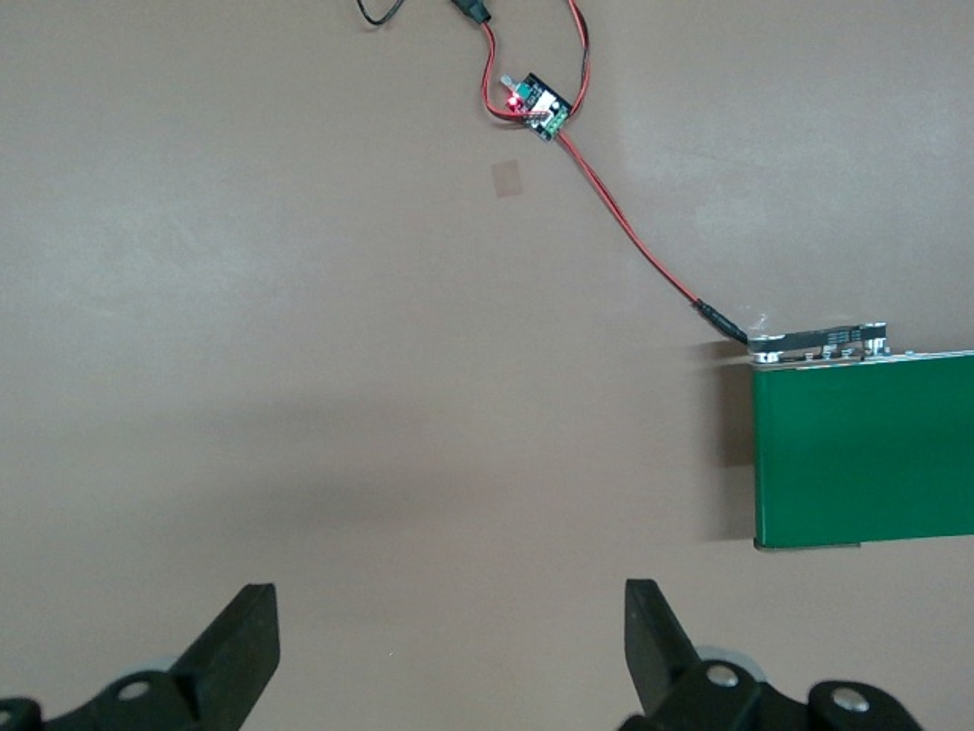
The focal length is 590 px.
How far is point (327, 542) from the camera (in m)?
0.572
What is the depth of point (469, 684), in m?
0.586
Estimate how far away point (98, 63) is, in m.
0.521
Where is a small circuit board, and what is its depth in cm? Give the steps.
Pixel: (533, 95)
Edges: (504, 78), (562, 126)
Span in the image = sqrt((562 - 504)**2 + (126 - 78)**2) = 75 px
Physical span ~ 6.4 cm
Distance = focal length * physical span / span in the image = 590 * 6.4 / 75 = 50.3 cm
